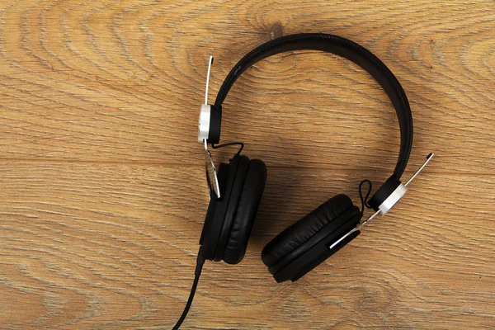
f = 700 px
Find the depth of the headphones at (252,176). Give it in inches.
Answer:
The image puts the headphones at (252,176) at a depth of 20.2 inches.
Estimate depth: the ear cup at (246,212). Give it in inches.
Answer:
The camera is separated from the ear cup at (246,212) by 20.0 inches.
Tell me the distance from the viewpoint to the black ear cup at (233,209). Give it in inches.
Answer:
In camera coordinates, the black ear cup at (233,209) has a depth of 20.0 inches.
